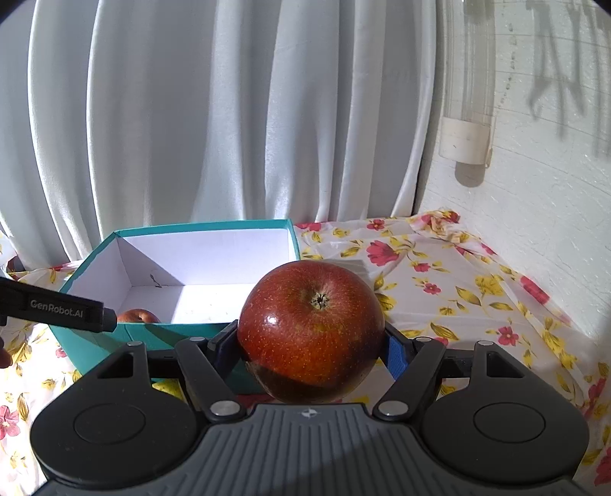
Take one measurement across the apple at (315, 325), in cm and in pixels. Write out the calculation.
True size ~ 5.8 cm
Edges: (259, 382), (361, 279)
Size in pixels = sqrt((361 - 259)**2 + (382 - 279)**2) = 145 px
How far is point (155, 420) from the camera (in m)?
0.05
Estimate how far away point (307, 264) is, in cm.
11.7
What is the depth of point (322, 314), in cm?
10.1
